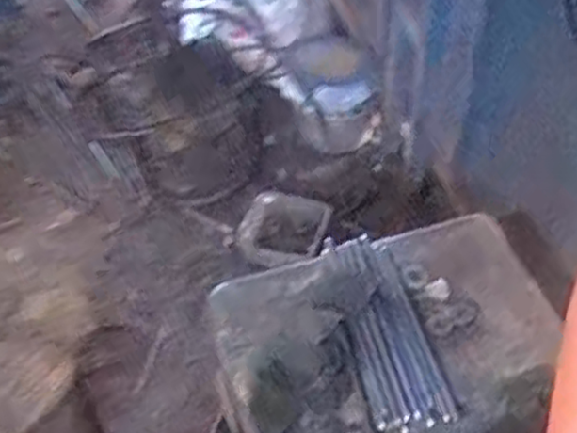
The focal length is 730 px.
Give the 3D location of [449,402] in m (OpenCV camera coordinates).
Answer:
(0.224, 0.259, 1.011)

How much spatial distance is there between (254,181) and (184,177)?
0.590 ft

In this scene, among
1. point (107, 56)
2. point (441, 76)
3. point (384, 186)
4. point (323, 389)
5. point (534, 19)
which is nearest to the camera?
point (323, 389)

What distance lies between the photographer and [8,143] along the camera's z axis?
1.855 meters

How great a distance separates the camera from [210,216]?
170.6 centimetres

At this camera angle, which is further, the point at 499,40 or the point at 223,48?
the point at 223,48

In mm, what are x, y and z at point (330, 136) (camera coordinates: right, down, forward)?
(101, -190, 1736)

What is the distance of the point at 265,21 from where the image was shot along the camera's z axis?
1.855 m

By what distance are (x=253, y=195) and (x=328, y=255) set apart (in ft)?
2.012

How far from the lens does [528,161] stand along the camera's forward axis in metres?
1.334

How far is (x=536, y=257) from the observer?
1316 mm

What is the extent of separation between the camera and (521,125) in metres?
1.324

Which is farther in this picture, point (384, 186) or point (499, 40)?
point (384, 186)

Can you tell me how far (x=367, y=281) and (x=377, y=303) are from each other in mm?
39

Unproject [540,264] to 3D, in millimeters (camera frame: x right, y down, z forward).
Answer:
(455, 88, 1312)

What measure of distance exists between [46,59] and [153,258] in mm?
893

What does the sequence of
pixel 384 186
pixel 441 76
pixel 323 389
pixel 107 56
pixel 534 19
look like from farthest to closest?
pixel 107 56
pixel 384 186
pixel 441 76
pixel 534 19
pixel 323 389

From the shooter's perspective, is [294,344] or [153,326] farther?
[153,326]

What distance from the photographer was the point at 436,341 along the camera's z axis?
107.7cm

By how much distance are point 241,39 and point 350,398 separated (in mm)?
1120

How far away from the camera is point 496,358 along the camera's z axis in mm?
1052

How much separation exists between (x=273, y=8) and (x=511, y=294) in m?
1.062

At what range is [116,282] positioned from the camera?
1.630m
